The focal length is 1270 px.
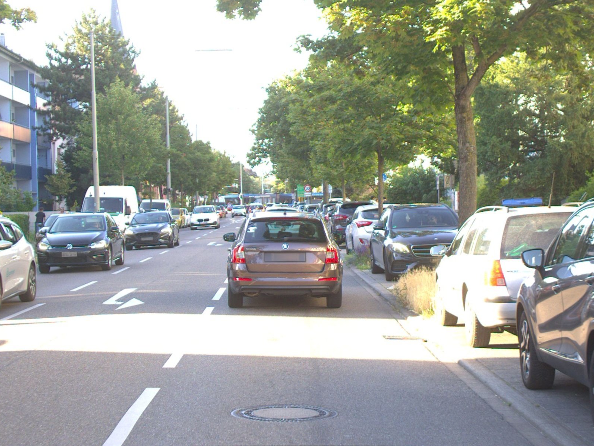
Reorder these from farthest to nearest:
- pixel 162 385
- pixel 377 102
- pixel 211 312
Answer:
1. pixel 377 102
2. pixel 211 312
3. pixel 162 385

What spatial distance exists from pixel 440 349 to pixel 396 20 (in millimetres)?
5420

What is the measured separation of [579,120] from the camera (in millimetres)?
39956

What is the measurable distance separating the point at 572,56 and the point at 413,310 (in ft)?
16.2

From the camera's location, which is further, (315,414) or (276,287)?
(276,287)

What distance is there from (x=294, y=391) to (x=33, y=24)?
1796 cm

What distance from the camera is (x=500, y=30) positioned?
61.5 ft

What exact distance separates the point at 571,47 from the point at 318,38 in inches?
175

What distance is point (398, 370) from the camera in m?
12.2

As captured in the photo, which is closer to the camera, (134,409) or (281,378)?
(134,409)

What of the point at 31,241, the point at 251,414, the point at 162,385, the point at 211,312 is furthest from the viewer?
the point at 31,241

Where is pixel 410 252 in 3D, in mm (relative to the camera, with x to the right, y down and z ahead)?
(2176, 568, 24384)

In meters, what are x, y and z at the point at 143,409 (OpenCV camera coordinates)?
(-1.16, 1.40, 9.63)

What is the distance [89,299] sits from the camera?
21.7 metres

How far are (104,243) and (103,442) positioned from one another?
23151 millimetres

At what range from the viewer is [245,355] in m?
13.3

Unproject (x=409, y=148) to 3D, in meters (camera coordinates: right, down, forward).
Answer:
(2.94, -1.94, 33.19)

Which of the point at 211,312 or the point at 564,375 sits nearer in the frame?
the point at 564,375

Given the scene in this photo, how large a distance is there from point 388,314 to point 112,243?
558 inches

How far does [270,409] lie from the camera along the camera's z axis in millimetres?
9678

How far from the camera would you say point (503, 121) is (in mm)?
41512

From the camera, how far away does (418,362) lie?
502 inches

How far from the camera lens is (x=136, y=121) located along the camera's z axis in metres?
61.6
